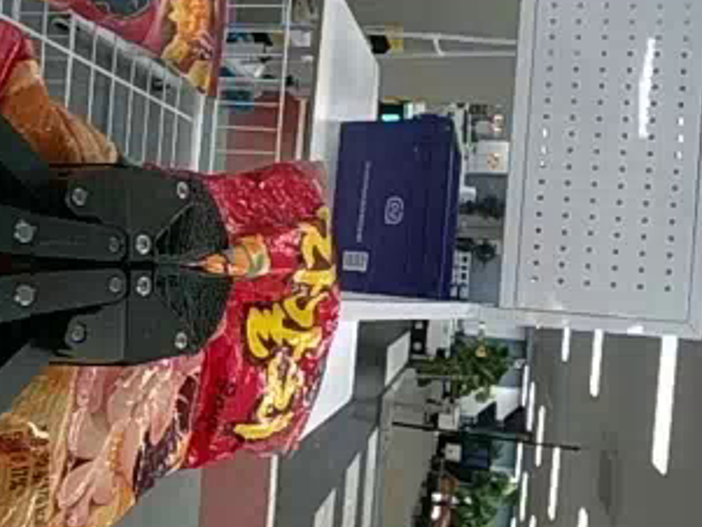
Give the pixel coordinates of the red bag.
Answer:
(274, 334)

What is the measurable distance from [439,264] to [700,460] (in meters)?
2.742

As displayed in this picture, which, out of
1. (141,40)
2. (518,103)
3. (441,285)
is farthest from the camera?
(441,285)

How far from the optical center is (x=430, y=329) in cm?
839.0

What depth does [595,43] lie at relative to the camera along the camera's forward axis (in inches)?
18.44

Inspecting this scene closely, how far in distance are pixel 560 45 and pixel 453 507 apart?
30.350ft

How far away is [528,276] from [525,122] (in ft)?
0.499

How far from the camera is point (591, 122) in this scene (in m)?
0.469

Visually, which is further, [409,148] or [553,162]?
[409,148]

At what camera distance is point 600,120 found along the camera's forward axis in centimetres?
46.9

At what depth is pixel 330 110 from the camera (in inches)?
53.27

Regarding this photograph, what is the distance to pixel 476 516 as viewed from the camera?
27.828 feet

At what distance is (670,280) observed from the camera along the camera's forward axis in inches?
17.73

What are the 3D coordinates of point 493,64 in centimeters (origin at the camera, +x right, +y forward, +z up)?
(65.1, 224.8, 91.2)

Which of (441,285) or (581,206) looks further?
(441,285)

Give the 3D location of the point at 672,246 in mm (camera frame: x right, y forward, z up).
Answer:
(305, 450, 17)

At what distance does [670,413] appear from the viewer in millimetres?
3397

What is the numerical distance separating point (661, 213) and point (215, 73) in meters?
0.479
